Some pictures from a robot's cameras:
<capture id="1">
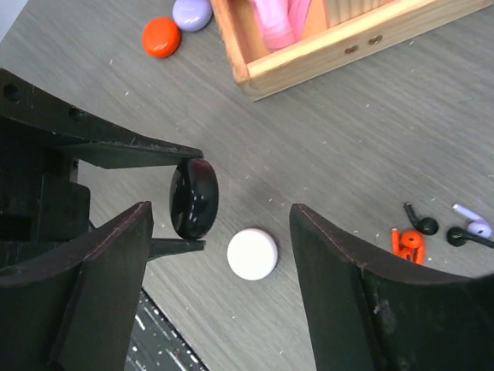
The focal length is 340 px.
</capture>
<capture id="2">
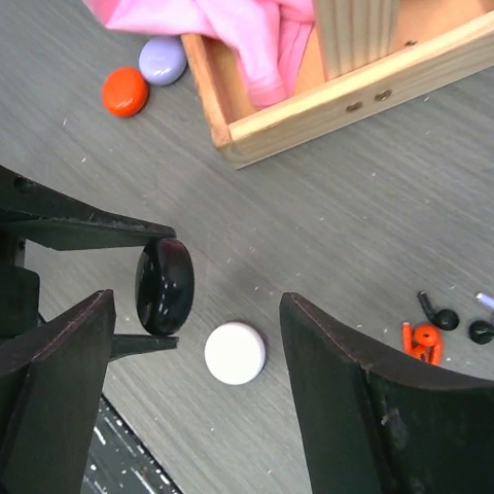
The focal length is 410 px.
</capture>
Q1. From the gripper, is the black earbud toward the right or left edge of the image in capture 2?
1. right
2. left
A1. 1. right

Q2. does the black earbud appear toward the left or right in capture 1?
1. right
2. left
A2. 1. right

